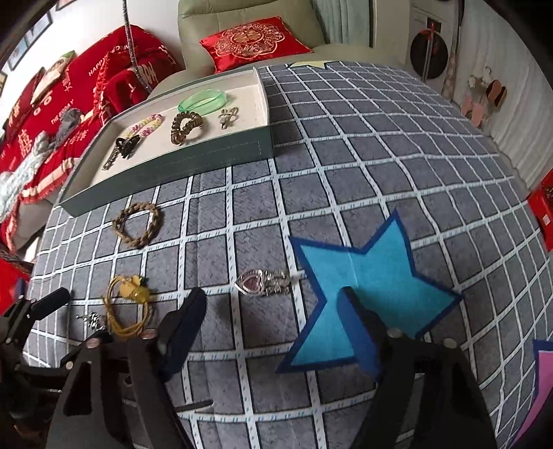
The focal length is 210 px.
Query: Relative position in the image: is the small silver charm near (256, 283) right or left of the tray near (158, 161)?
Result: right
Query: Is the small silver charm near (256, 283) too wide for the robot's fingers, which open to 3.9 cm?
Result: no
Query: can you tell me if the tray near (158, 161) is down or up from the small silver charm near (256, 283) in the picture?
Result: up
